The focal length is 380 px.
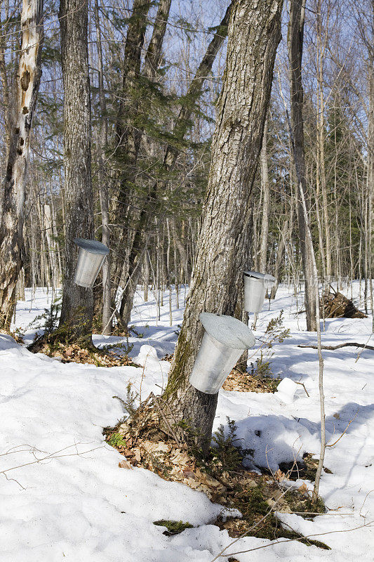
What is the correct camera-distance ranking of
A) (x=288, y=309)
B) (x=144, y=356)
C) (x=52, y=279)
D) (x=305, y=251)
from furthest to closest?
(x=288, y=309) > (x=52, y=279) > (x=305, y=251) > (x=144, y=356)

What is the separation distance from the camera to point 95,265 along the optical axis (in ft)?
12.0

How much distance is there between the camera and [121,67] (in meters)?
7.20

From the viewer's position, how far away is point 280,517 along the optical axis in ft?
7.07

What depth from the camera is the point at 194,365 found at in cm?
228

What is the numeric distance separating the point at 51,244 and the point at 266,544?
20177mm

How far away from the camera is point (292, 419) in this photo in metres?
3.43

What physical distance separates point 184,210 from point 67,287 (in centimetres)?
271

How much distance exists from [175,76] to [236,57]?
11170mm

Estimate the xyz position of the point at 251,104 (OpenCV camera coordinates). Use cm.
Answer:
(41, -113, 244)

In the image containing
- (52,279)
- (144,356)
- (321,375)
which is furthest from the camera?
(52,279)

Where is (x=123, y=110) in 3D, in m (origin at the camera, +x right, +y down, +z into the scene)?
(-1.14, -3.06, 6.85)

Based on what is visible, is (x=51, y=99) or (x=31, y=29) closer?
(x=31, y=29)

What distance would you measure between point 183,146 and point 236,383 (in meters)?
3.81

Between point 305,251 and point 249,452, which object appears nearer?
point 249,452

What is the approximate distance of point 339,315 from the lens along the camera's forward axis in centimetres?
1056

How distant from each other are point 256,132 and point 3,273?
358 centimetres

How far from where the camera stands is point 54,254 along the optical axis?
725 inches

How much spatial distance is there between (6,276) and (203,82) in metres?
5.05

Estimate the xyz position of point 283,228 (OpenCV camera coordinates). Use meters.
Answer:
(3.87, -2.09, 15.23)

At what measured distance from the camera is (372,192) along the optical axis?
35.6ft

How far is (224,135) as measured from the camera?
97.3 inches

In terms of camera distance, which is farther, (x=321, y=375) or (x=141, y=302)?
(x=141, y=302)
